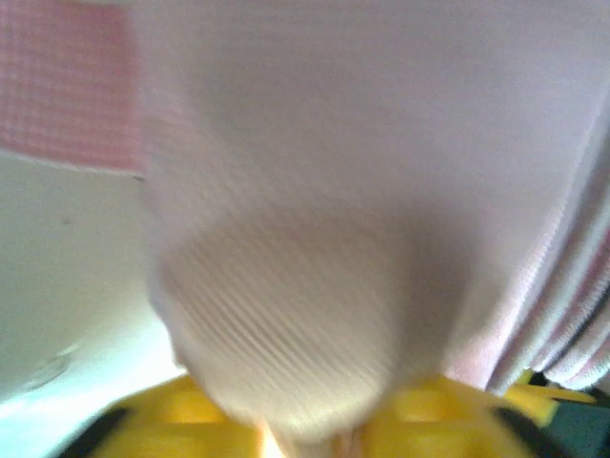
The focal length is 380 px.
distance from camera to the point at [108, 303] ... 0.089 meters.
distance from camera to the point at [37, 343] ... 0.079 meters.
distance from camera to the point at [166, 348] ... 0.105 meters.
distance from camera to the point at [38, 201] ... 0.072 meters.
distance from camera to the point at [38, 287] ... 0.077 meters.
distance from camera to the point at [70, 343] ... 0.085 meters.
